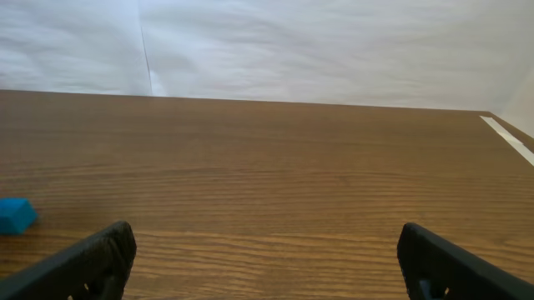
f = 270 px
For the fingertips to be even with the blue cube, the arm must advance 146 millimeters.
The sideways correction needed to align the end effector with the blue cube is 267 millimeters to the left.
